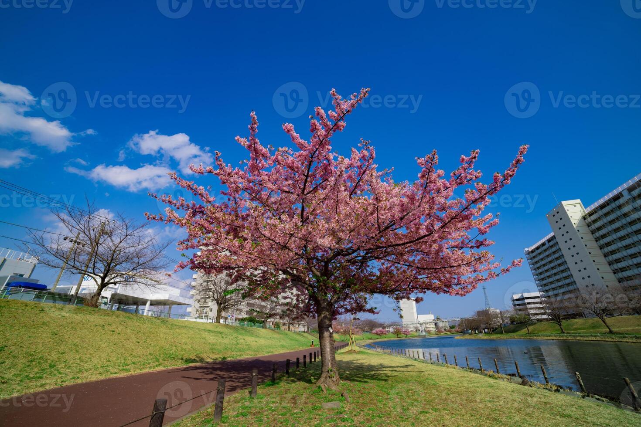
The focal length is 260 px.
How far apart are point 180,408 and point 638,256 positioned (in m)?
95.3

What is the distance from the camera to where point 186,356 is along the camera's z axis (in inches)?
759

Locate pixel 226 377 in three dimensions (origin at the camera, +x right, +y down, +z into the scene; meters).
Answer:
(-4.78, 8.39, 13.42)

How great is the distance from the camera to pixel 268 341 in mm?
38438

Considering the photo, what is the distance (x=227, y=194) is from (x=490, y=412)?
12.1 m

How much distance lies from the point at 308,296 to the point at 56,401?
9.76 meters

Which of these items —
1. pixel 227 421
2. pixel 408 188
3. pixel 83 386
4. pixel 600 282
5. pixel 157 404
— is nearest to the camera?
pixel 157 404

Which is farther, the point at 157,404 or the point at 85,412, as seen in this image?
the point at 85,412

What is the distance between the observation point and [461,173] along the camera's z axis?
854cm

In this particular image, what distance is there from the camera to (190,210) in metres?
10.9

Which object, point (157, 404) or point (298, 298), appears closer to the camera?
point (157, 404)

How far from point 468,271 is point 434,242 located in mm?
2458

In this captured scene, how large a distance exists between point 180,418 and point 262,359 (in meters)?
18.3

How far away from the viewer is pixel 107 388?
1053 centimetres

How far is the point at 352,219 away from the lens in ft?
30.2

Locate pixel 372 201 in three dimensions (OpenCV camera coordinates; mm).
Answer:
(1706, -407, 8602)

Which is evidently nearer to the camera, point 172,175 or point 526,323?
point 172,175

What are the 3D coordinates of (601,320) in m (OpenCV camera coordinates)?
(54.65, 20.73, 51.09)

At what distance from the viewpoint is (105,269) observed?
2225 centimetres

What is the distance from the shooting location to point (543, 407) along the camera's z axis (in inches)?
342

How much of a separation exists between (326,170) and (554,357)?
3574 centimetres

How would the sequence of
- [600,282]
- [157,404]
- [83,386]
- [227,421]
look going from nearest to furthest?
[157,404]
[227,421]
[83,386]
[600,282]

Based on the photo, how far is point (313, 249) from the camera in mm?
11195
